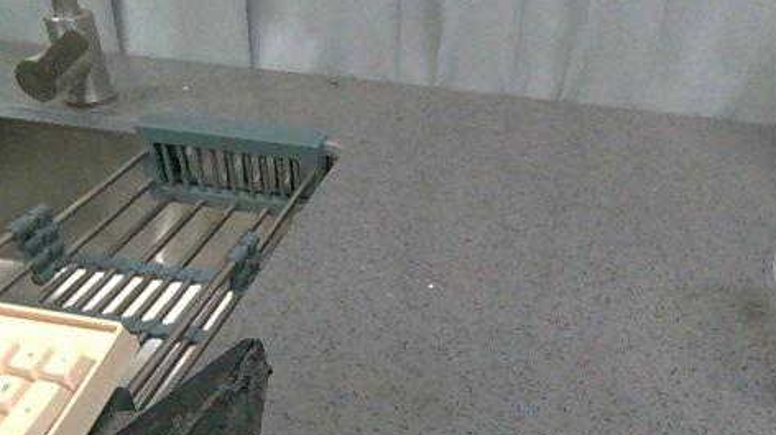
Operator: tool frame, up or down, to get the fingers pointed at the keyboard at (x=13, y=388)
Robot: It's down in the gripper's frame.
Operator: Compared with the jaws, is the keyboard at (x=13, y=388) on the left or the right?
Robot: Left, judging by the image.
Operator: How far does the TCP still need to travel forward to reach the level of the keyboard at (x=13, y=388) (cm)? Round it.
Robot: About 16 centimeters, forward only.
